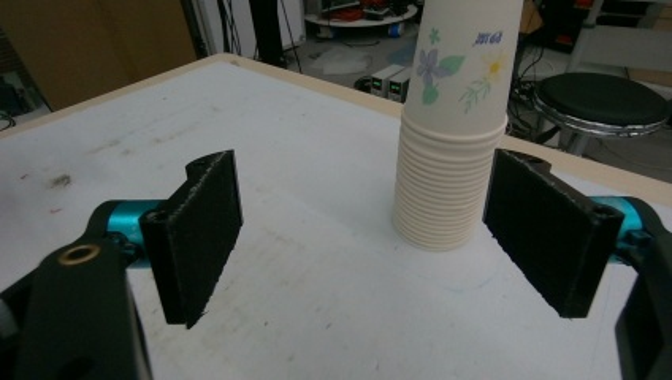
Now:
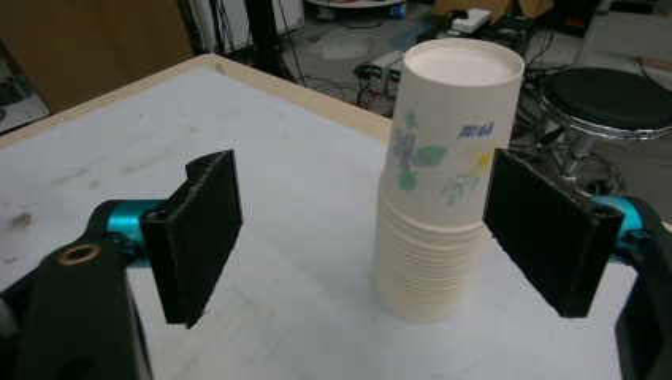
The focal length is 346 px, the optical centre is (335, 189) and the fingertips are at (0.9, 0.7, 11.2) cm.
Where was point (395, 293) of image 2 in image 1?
[415, 220]
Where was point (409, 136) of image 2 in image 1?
[432, 52]
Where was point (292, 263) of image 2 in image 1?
[316, 208]
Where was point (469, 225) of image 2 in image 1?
[484, 133]
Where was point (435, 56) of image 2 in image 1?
out of view
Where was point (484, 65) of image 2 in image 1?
out of view
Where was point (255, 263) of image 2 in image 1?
[283, 209]
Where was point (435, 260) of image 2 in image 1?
[453, 173]
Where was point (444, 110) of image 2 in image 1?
[463, 20]
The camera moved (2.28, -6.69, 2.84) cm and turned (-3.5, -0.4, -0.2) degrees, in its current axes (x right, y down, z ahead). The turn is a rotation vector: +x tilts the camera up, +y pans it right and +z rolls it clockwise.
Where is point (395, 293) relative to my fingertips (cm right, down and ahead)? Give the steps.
Same point in image 1: (415, 220)
Lens distortion: small
Without the rotation = (415, 220) rotated by (3.5, 0.4, 0.2) degrees = (417, 199)
Shift in y = 199 - 293 = -94 px
Pixels from centre = 199 - 189 = 10 px
Depth = (focal length * move down - pixels from centre * move ahead) / shift = (346 * (-6.69) - 10 * 2.84) / (-94) = (-2314.74 - 28.4) / (-94) = -2343.14 / (-94) = 24.9 cm
Right of the camera = (x - centre x) * depth / focal length = (395 - 335) * 24.9 / 346 = 4.3 cm
Down from the camera = (y - centre y) * depth / focal length = (293 - 189) * 24.9 / 346 = 7.5 cm
From the fingertips = (right, down, depth) - fingertips = (4.3, 7.5, 24.9) - (0.9, 0.7, 11.2) = (3.4, 6.8, 13.7) cm
Would the fingertips close on that exact spot? no
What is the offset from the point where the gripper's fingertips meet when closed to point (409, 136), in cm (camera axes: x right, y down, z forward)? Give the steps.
Same point in image 1: (432, 52)
Lens distortion: small
Without the rotation = (432, 52) rotated by (3.5, 0.4, 0.2) degrees = (438, 27)
Shift in y = 27 - 136 = -109 px
Pixels from centre = 27 - 189 = -162 px
Depth = (focal length * move down - pixels from centre * move ahead) / shift = (346 * (-6.69) - (-162) * 2.84) / (-109) = (-2314.74 - (-460.08)) / (-109) = -1854.66 / (-109) = 17.0 cm
Right of the camera = (x - centre x) * depth / focal length = (409 - 335) * 17.0 / 346 = 3.6 cm
Down from the camera = (y - centre y) * depth / focal length = (136 - 189) * 17.0 / 346 = -2.6 cm
From the fingertips = (right, down, depth) - fingertips = (3.6, -2.6, 17.0) - (0.9, 0.7, 11.2) = (2.7, -3.3, 5.8) cm
Would the fingertips close on that exact spot? no
